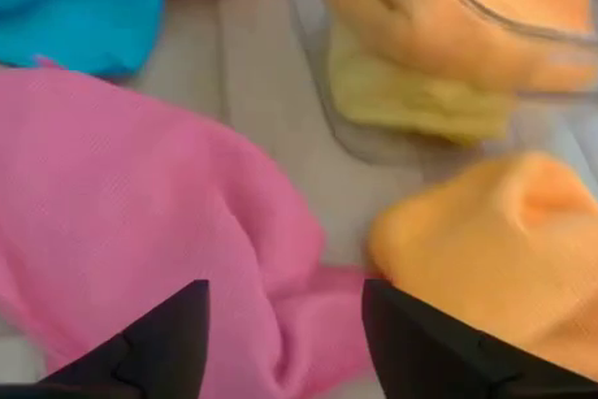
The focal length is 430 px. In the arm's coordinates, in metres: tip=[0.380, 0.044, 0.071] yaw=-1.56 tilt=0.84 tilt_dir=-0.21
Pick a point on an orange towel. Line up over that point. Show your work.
Orange towel: at (414, 24)
Where the gripper would land: (254, 329)
Error right in the image ≈ 0.065 m
Error up in the image ≈ 0.131 m
Image right, in the arm's axes = (cos(yaw), sin(yaw)) = (cos(-1.56), sin(-1.56)) = (0.011, -1.000)
Image up, in the arm's axes = (-sin(yaw), cos(yaw)) = (1.000, 0.011)
Move = error right × image right + error up × image up = 0.065 × (0.011, -1.000) + 0.131 × (1.000, 0.011) = (0.132, -0.064) m
New position = tip + move = (0.380, 0.044) + (0.132, -0.064) = (0.512, -0.020) m
Length of the move = √(0.132² + (-0.064)²) = 0.147 m
Lined up to begin with (within 0.02 m)? 0.147 ≥ 0.02, so no
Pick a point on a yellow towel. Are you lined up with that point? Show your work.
Yellow towel: at (388, 95)
Where the gripper would land: (254, 329)
Error right in the image ≈ 0.075 m
Error up in the image ≈ 0.128 m
Image right, in the arm's axes = (cos(yaw), sin(yaw)) = (cos(-1.56), sin(-1.56)) = (0.011, -1.000)
Image up, in the arm's axes = (-sin(yaw), cos(yaw)) = (1.000, 0.011)
Move = error right × image right + error up × image up = 0.075 × (0.011, -1.000) + 0.128 × (1.000, 0.011) = (0.129, -0.074) m
New position = tip + move = (0.380, 0.044) + (0.129, -0.074) = (0.509, -0.030) m
Length of the move = √(0.129² + (-0.074)²) = 0.149 m
Lined up (within 0.02 m)? 0.149 ≥ 0.02, so no
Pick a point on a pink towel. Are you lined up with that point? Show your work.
Pink towel: at (78, 199)
Where the gripper would land: (254, 329)
Error right in the image ≈ -0.068 m
Error up in the image ≈ 0.051 m
Image right, in the arm's axes = (cos(yaw), sin(yaw)) = (cos(-1.56), sin(-1.56)) = (0.011, -1.000)
Image up, in the arm's axes = (-sin(yaw), cos(yaw)) = (1.000, 0.011)
Move = error right × image right + error up × image up = -0.068 × (0.011, -1.000) + 0.051 × (1.000, 0.011) = (0.050, 0.069) m
New position = tip + move = (0.380, 0.044) + (0.050, 0.069) = (0.430, 0.113) m
Length of the move = √(0.050² + 0.069²) = 0.085 m
Lined up (within 0.02 m)? 0.085 ≥ 0.02, so no
